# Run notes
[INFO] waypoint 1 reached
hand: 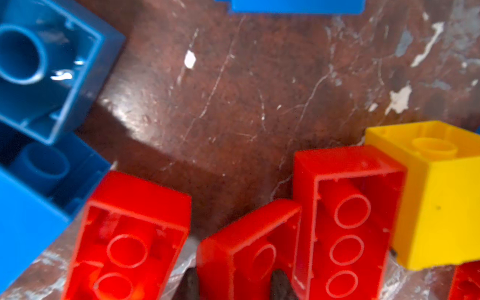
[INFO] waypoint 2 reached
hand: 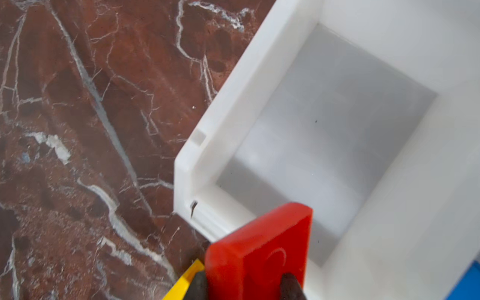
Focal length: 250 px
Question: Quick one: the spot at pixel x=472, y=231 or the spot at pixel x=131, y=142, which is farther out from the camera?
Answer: the spot at pixel x=131, y=142

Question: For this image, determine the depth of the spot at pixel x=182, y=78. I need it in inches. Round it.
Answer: 9 in

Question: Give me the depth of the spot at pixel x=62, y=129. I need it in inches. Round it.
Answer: 9 in

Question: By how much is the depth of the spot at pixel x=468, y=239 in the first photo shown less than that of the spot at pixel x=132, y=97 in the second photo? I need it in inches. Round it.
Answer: 5 in

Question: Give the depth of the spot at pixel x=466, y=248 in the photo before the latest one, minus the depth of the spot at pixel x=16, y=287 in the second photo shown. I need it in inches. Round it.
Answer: -6 in

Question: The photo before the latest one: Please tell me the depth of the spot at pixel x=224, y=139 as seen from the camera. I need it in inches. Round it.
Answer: 4 in

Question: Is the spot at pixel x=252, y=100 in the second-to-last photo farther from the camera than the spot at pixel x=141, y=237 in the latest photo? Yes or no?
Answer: no

